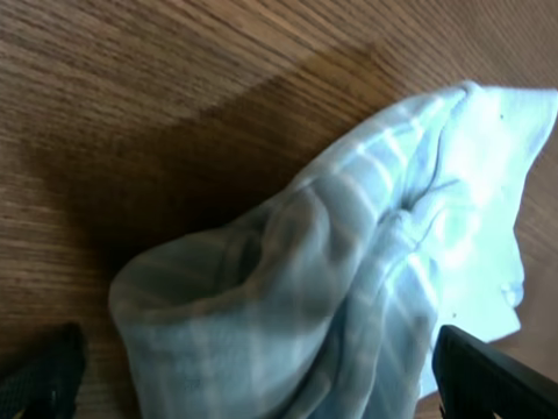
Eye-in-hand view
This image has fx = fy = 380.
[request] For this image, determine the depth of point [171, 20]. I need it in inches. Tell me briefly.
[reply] Seen from the camera, point [171, 20] lies at a depth of 3.4 inches.
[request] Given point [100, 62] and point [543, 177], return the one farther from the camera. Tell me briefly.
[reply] Of point [100, 62] and point [543, 177], the one farther from the camera is point [543, 177].
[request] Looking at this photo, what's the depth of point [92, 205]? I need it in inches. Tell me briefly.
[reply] The z-distance from the camera to point [92, 205] is 3.5 inches.
